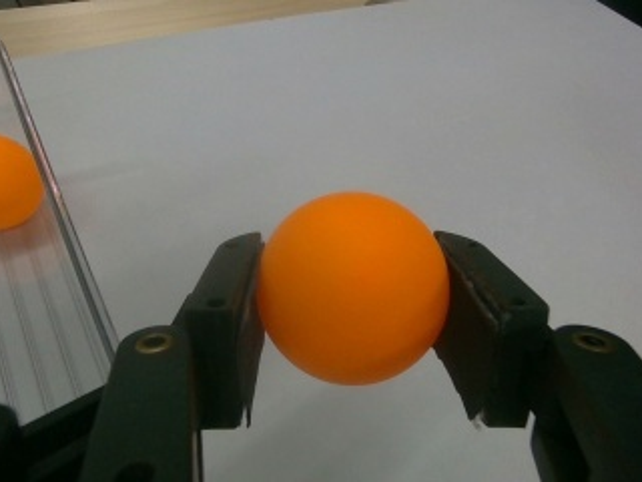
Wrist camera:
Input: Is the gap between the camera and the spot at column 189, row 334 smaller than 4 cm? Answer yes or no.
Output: No.
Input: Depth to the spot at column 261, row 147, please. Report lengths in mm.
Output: About 256 mm.
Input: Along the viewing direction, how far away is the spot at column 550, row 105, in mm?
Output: About 350 mm.
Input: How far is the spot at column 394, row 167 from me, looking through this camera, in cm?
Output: About 26.9 cm.
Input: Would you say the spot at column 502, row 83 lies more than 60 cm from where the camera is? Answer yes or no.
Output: No.
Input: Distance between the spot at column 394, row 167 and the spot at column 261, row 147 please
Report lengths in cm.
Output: About 8.2 cm.
